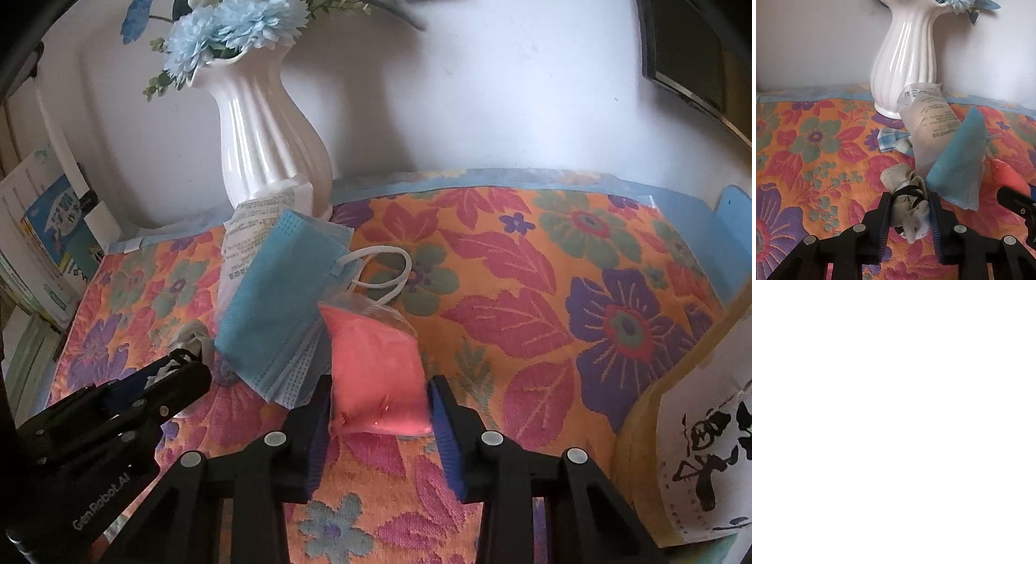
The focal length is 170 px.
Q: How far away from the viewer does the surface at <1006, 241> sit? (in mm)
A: 50
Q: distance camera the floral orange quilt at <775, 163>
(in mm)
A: 151
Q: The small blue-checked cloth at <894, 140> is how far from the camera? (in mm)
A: 184
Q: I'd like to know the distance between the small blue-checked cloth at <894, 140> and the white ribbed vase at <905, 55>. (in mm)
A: 101
